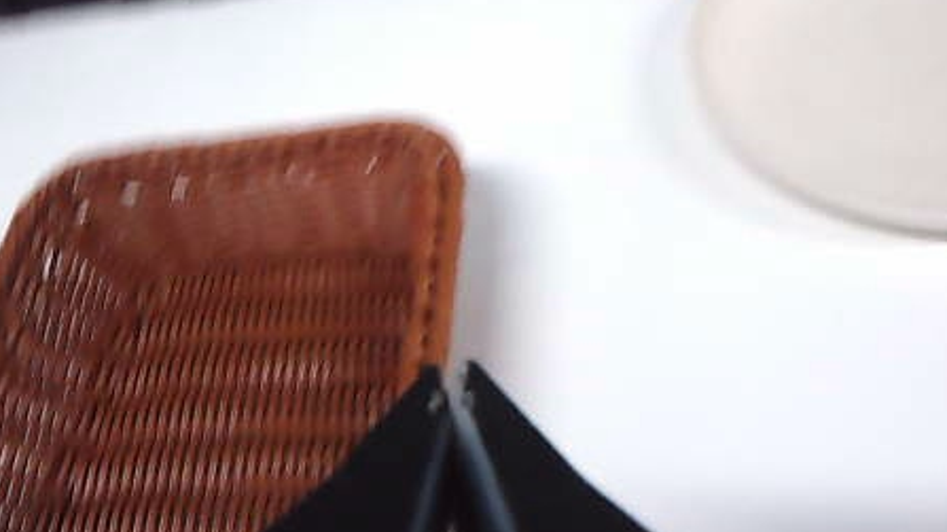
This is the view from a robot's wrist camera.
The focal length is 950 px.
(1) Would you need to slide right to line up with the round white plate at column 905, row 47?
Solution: yes
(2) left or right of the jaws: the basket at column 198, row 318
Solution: left
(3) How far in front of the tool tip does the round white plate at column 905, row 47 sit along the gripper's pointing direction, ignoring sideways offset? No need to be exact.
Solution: around 12 inches
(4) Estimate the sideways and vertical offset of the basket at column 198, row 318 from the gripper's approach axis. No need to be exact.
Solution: 4 inches left / 5 inches down
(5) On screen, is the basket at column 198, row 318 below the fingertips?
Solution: no
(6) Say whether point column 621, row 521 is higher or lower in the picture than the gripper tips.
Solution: lower
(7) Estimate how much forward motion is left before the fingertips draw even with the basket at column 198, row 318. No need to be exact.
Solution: around 11 inches
